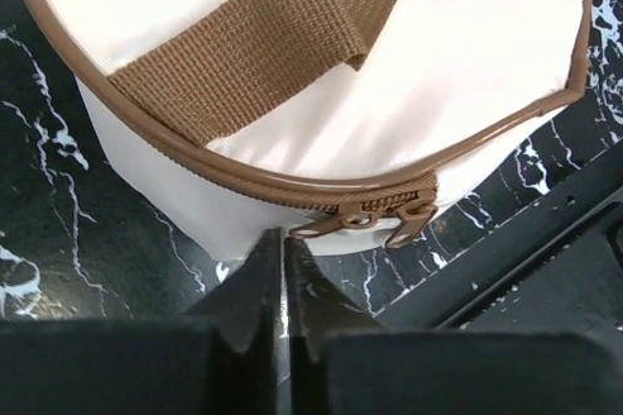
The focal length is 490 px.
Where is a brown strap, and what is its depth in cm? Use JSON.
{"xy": [311, 14], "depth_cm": 10.2}
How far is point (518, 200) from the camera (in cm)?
36.7
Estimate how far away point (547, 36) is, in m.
0.13
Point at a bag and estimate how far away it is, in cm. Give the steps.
Location: (325, 96)
Endpoints: (71, 67), (586, 67)
Size in the image = 586 - 71 = 515 px
Actual size ≈ 13.0 cm
Distance from the camera = focal length · actual size / size in the image = 490 · 13.0 / 515 = 12.4 cm
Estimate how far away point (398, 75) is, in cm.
12.3
